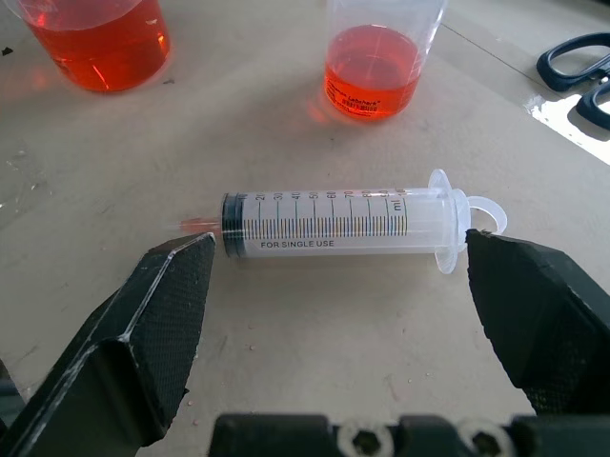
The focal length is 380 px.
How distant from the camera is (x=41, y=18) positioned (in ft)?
0.714

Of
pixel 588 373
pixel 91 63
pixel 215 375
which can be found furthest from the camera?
pixel 91 63

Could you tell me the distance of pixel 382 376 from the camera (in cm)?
19.0

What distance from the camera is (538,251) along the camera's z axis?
7.4 cm

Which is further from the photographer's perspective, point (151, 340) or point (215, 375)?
point (215, 375)

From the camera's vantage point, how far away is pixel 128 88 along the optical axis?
0.264 metres

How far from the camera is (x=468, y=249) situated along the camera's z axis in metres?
0.100

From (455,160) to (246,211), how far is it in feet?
0.480

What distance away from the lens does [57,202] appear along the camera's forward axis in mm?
232

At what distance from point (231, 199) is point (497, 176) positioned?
0.172m

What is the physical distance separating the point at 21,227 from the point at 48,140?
65 millimetres

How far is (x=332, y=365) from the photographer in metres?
0.192

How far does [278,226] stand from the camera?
0.193 metres

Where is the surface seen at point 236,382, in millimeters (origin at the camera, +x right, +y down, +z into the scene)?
(-32, 77, 188)

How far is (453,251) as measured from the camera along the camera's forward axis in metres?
0.197

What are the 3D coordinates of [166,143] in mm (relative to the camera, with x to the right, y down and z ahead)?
(-90, -58, 250)

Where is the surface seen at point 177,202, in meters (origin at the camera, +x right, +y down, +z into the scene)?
(-0.076, -0.017, 0.231)

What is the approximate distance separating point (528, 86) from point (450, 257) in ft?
0.559

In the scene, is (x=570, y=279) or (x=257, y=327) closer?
(x=570, y=279)

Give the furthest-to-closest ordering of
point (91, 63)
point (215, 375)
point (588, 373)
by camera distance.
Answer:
point (91, 63) > point (215, 375) > point (588, 373)

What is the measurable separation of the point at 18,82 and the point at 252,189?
0.657 feet

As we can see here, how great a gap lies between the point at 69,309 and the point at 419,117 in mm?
251

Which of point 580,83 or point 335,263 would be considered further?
point 580,83
